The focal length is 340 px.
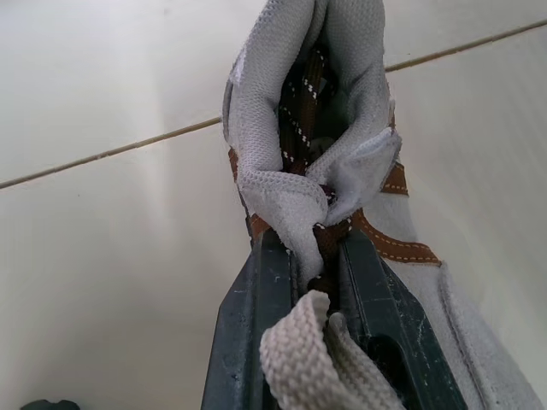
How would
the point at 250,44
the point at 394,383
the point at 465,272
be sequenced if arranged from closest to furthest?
the point at 394,383 < the point at 250,44 < the point at 465,272

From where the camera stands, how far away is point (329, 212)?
0.253 feet

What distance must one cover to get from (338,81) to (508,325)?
0.098 metres

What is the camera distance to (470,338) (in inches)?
3.38

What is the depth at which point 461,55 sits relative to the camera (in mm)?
141

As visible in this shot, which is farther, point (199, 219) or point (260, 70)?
point (199, 219)

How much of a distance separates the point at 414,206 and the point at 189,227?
8.4cm

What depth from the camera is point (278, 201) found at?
7.3cm

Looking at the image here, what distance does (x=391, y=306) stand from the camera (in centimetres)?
6.4

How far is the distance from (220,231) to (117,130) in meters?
0.062

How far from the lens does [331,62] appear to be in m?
0.090

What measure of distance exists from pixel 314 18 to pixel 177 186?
7.9 centimetres

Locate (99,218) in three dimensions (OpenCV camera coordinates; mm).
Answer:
(-69, 5, 131)

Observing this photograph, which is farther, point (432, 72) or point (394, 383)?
point (432, 72)

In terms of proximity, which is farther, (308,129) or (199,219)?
(199,219)

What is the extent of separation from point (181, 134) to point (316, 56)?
69 millimetres

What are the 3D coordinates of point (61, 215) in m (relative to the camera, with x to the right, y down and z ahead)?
(-0.085, 0.004, 0.131)

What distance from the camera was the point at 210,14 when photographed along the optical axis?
0.147 metres

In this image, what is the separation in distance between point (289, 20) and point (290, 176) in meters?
0.037

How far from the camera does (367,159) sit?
0.081m

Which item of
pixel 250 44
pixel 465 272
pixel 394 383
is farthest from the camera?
pixel 465 272

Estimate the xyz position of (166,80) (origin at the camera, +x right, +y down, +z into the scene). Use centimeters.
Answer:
(-4.6, -5.3, 14.2)

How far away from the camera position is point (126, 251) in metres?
0.127
